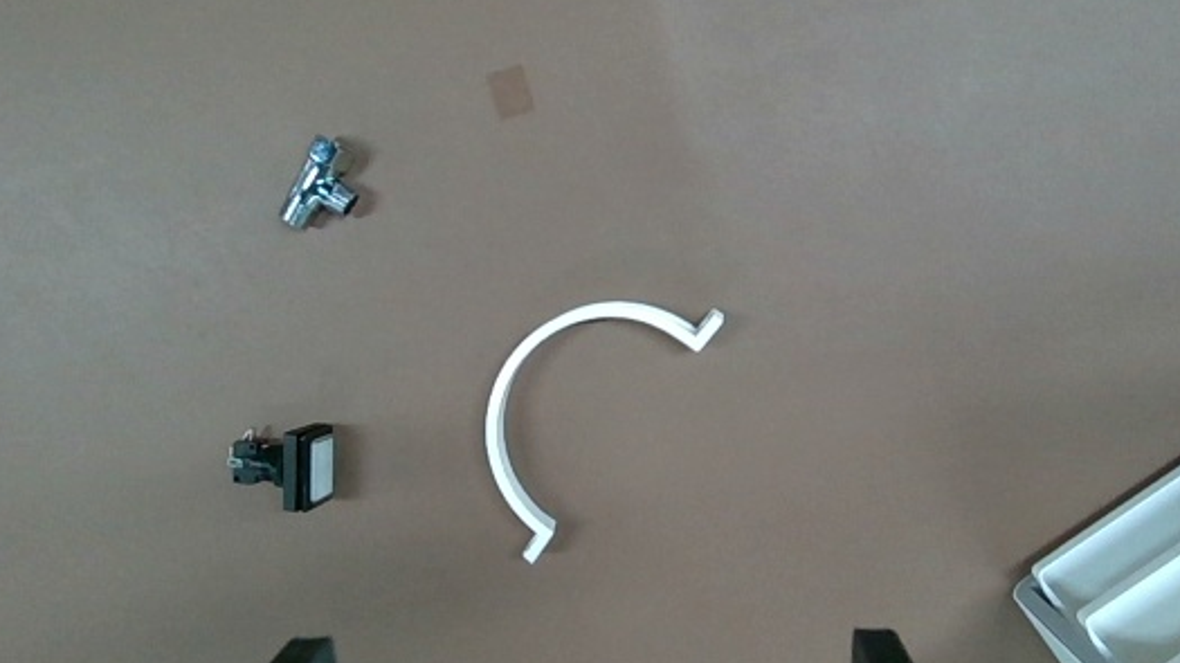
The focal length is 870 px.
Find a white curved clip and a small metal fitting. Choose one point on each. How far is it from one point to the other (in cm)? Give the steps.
White curved clip: at (695, 335), depth ≈ 54.3 cm
Small metal fitting: at (315, 189), depth ≈ 53.7 cm
Offset in the image plane ≈ 25.2 cm
Depth offset = 54.3 - 53.7 = 0.6 cm
Distance = √(offset in the image plane² + depth offset²) = √(25.2² + 0.6²) = 25.2 cm
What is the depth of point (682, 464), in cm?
56.8
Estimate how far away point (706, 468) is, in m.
0.568
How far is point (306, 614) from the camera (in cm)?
57.5
